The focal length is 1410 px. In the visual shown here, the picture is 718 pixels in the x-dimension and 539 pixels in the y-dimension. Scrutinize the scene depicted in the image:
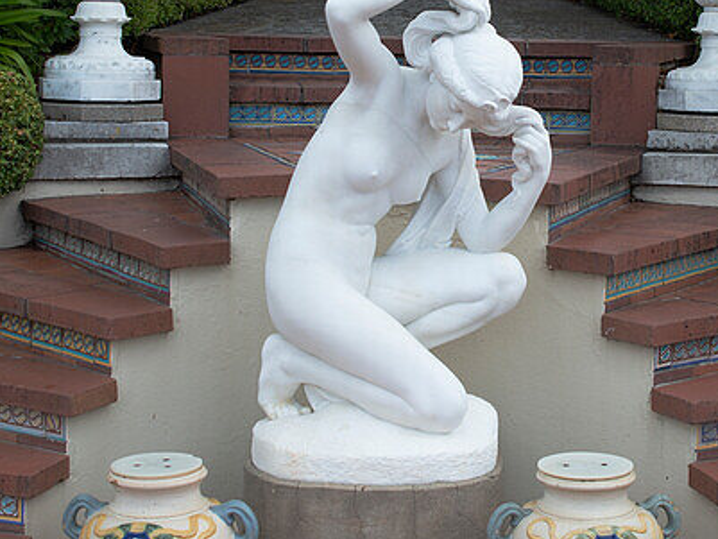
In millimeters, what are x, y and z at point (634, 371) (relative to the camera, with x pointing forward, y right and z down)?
(4543, 890, 329)

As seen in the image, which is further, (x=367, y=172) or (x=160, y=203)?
(x=160, y=203)

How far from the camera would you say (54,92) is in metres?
6.19

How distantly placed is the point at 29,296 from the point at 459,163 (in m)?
1.77

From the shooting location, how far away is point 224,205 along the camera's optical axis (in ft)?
16.1

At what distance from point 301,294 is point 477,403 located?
66 centimetres

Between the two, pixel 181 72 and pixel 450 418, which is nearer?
pixel 450 418

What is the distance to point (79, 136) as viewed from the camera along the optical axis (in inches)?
238

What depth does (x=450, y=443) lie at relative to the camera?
3948 mm

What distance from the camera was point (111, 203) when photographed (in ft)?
18.9

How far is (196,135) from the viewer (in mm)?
6400

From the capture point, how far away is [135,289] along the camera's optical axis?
5105 millimetres

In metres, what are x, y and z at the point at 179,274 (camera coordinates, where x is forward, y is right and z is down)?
(4.82, -0.59, 0.01)

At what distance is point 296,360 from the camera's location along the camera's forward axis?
4050 millimetres

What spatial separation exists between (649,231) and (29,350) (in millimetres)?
2233

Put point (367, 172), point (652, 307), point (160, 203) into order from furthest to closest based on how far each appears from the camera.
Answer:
point (160, 203) > point (652, 307) > point (367, 172)

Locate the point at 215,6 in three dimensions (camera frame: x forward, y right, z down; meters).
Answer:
(8.88, -0.90, -1.66)

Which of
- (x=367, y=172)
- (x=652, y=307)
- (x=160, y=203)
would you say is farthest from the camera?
(x=160, y=203)

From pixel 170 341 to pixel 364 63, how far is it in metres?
1.44

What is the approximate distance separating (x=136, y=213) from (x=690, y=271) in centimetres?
211

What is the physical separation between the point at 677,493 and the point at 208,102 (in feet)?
9.82

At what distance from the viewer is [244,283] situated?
4.91 meters

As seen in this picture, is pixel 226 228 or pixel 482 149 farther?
pixel 482 149
